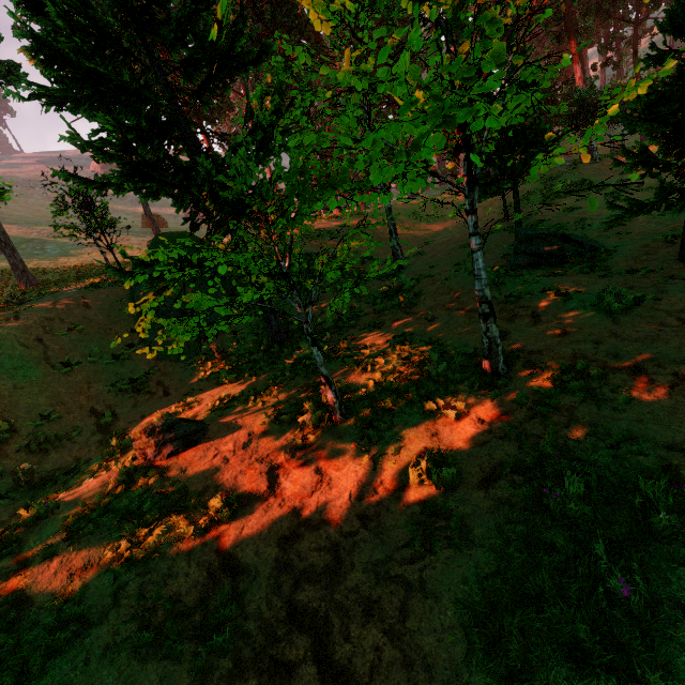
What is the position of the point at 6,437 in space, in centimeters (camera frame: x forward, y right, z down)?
(954, -935, 264)

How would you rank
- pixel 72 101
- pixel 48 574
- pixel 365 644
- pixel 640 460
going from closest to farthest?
pixel 365 644 < pixel 640 460 < pixel 48 574 < pixel 72 101

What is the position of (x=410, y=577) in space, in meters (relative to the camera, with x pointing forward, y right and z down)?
(4.01, 0.80, 2.75)

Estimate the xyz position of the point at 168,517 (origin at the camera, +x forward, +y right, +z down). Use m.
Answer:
(5.63, -2.86, 2.88)

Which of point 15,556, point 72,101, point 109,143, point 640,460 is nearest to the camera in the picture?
point 640,460

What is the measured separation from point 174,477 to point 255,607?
321cm

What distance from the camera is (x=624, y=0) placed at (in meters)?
35.1

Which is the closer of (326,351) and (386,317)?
(326,351)

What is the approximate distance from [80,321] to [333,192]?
13476 mm

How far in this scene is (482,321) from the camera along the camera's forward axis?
257 inches

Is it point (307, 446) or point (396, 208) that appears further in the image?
point (396, 208)

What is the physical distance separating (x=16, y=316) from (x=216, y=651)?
1439 centimetres

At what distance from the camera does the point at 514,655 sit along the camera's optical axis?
119 inches

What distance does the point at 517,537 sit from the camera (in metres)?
3.99

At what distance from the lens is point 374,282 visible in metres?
15.8

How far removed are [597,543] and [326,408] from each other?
5053 millimetres

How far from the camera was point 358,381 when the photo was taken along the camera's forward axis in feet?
27.3

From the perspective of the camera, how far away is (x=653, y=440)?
450 cm

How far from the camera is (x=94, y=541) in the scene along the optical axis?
5.44 m

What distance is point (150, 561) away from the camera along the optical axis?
198 inches

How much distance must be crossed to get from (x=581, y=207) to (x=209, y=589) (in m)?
22.7

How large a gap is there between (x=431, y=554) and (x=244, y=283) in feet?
48.7

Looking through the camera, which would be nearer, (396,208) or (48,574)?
(48,574)
